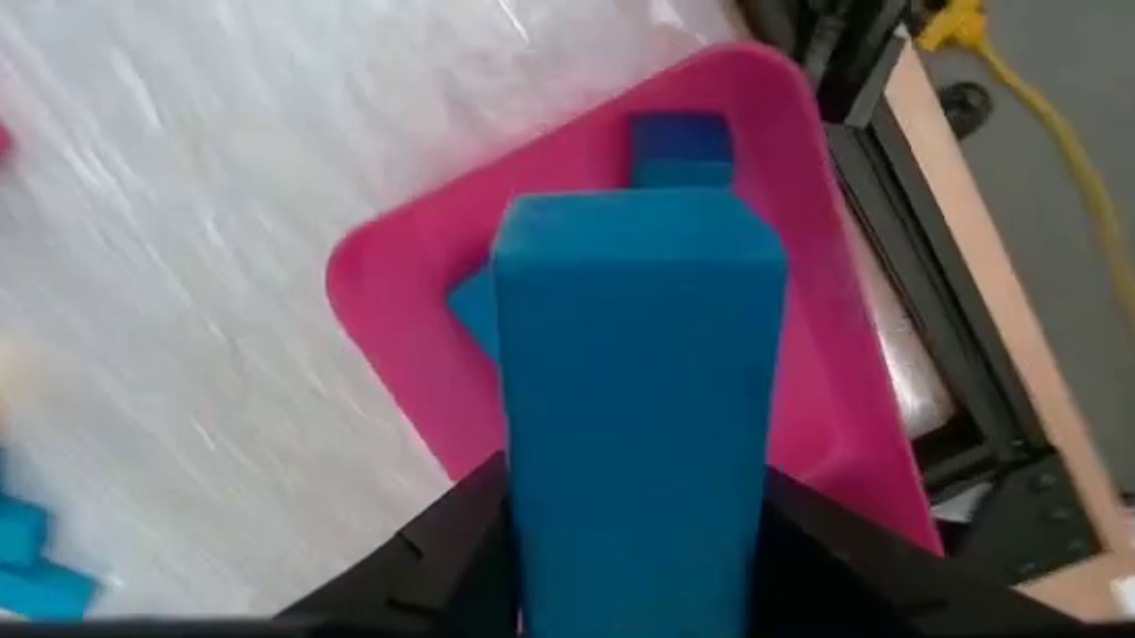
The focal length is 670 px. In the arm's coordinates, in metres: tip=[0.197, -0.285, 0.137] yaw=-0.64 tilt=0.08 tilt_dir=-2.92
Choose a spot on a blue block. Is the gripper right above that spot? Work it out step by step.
Blue block: at (634, 423)
Spot straight below the gripper: (613, 487)
Gap right in the image ≈ 0.001 m
Gap up in the image ≈ 0.025 m
Image right, in the arm's axes = (cos(yaw), sin(yaw)) = (cos(-0.64), sin(-0.64)) = (0.802, -0.597)
Image up, in the arm's axes = (-sin(yaw), cos(yaw)) = (0.597, 0.802)
Move = gap right × image right + gap up × image up = 0.001 × (0.802, -0.597) + 0.025 × (0.597, 0.802) = (0.016, 0.019) m
New position = tip + move = (0.197, -0.285) + (0.016, 0.019) = (0.213, -0.266) m
Length of the move = √(0.016² + 0.019²) = 0.025 m
Lined up (within 0.02 m)? 0.025 ≥ 0.02, so no
